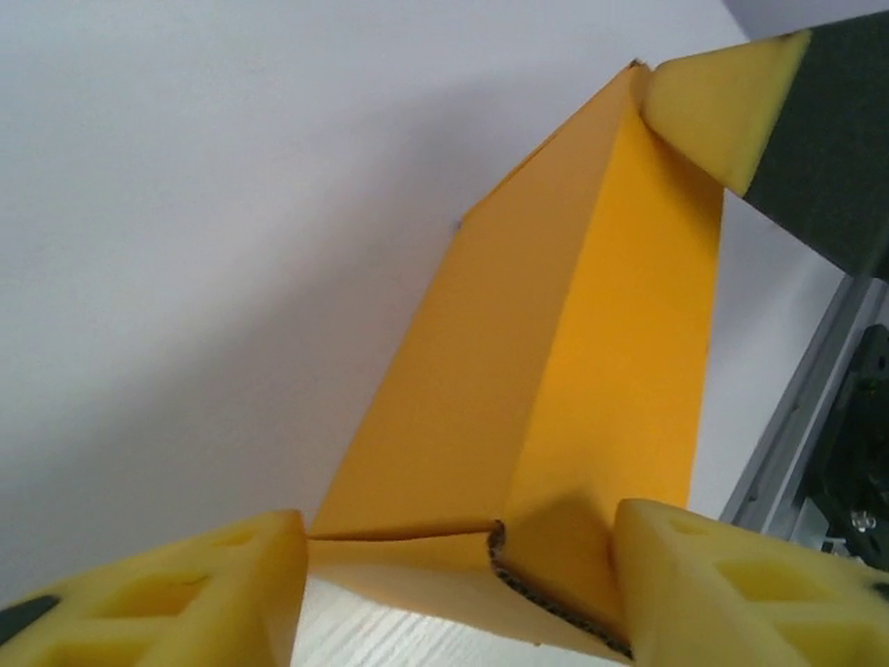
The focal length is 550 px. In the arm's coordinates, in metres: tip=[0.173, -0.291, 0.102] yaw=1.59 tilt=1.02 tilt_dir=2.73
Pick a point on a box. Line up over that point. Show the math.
Box: pixel (556, 361)
Where the gripper would land: (451, 535)
Offset right in the picture ≈ 0.017 m
Offset up in the picture ≈ 0.032 m
Picture right, in the arm's axes = (cos(yaw), sin(yaw)) = (cos(1.59), sin(1.59)) = (-0.019, 1.000)
Picture up, in the arm's axes = (-sin(yaw), cos(yaw)) = (-1.000, -0.019)
Move = offset right × picture right + offset up × picture up = 0.017 × (-0.019, 1.000) + 0.032 × (-1.000, -0.019) = (-0.032, 0.016) m
Goal = tip + move = (0.173, -0.291) + (-0.032, 0.016) = (0.141, -0.275) m
Distance to move = √((-0.032)² + 0.016²) = 0.036 m
Lined up before the move (within 0.02 m)? 0.036 ≥ 0.02, so no
